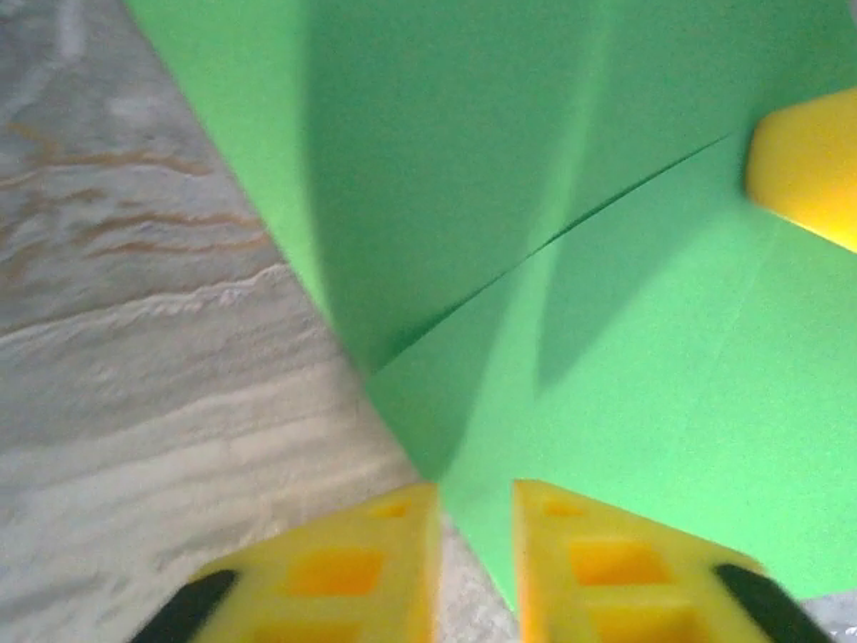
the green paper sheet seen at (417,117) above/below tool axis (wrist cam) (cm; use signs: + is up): 6.0
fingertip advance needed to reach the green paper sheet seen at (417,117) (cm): 2.2
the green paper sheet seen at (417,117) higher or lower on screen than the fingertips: higher
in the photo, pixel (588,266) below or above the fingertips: above
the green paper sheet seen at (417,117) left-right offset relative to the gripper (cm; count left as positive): 0.9
